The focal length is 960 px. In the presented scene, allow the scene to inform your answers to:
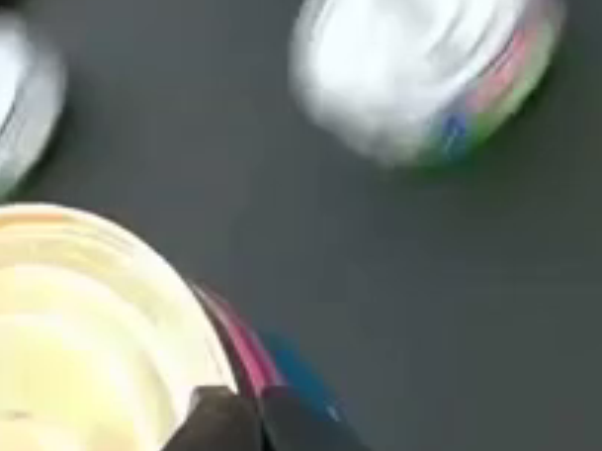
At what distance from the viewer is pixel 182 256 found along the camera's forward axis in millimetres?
391

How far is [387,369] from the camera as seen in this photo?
0.324 meters

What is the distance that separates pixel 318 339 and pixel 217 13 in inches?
6.67

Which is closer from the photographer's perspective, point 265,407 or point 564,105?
point 265,407

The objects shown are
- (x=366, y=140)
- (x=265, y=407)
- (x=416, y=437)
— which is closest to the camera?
(x=265, y=407)

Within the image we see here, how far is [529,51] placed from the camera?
32.2 centimetres

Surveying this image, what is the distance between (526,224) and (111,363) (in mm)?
221

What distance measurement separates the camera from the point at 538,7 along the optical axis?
0.323m

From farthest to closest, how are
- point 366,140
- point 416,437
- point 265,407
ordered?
1. point 366,140
2. point 416,437
3. point 265,407

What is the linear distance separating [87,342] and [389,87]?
22.2cm

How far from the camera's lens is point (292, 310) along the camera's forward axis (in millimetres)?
353

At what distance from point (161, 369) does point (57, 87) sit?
37.0 centimetres

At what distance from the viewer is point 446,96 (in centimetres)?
31.9

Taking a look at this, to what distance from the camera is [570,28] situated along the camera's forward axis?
0.339m

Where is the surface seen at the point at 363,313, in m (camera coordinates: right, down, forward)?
(0.020, 0.031, 0.337)

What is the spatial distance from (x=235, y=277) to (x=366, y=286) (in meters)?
0.057

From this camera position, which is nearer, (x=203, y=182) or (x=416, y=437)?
(x=416, y=437)

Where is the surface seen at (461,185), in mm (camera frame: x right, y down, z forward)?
(53, -13, 338)

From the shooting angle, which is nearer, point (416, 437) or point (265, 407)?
point (265, 407)

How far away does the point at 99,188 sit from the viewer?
434 millimetres

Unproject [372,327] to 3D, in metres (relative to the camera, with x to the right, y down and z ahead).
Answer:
(0.023, 0.035, 0.334)

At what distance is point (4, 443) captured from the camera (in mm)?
127

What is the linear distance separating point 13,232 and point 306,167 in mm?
249
